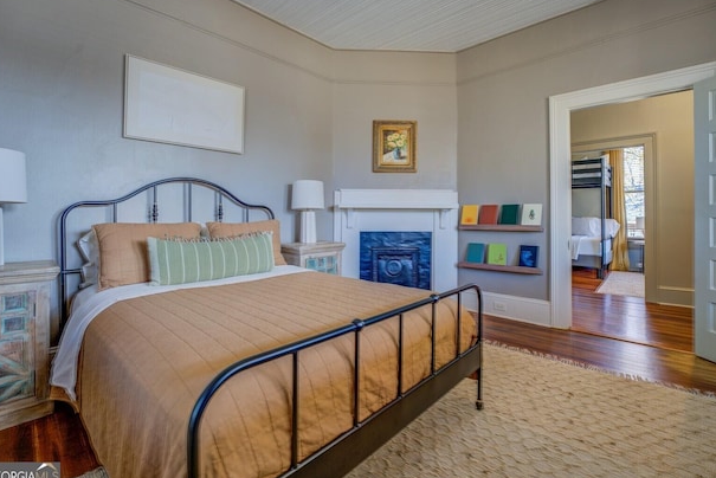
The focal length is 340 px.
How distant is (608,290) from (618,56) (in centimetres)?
354

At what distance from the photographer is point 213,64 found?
302 cm

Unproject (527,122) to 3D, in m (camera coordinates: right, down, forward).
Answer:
(1.81, -1.24, 3.60)

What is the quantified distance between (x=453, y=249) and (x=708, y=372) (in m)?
2.33

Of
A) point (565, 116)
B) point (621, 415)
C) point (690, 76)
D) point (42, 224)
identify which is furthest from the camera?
point (565, 116)

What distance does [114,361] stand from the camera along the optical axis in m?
1.24

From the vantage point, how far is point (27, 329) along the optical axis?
1.86 meters

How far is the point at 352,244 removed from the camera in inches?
161

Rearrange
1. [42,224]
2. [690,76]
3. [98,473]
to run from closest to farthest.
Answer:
[98,473] < [42,224] < [690,76]

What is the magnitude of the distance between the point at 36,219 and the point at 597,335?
14.9ft

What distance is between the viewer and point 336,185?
13.4ft

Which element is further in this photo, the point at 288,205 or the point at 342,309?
the point at 288,205

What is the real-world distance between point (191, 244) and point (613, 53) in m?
3.93

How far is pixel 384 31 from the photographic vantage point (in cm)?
367

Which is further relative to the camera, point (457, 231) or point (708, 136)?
point (457, 231)

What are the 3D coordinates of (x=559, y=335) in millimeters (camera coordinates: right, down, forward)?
(1902, 909, 3205)

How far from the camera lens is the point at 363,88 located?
406cm

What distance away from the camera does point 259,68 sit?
3375 millimetres

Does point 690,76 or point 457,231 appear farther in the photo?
point 457,231

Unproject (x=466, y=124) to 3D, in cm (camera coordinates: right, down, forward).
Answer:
(130, -136, 404)

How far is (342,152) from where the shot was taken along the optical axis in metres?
4.09

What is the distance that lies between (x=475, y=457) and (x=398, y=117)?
3.49 meters

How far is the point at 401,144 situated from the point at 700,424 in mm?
3354
